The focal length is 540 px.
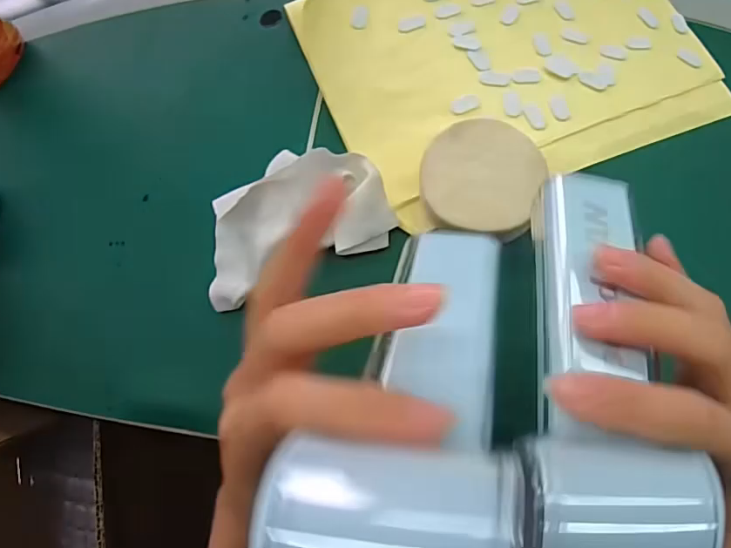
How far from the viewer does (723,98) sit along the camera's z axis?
270 mm

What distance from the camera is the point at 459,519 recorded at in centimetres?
10.1

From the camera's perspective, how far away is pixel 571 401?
133 mm

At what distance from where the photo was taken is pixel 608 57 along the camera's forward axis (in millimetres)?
288

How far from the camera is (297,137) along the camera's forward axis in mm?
305

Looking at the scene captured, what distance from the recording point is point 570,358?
0.15 metres

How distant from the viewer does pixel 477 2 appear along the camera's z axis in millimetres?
307

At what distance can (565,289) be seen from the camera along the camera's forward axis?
0.17 metres

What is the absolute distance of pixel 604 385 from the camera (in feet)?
0.43
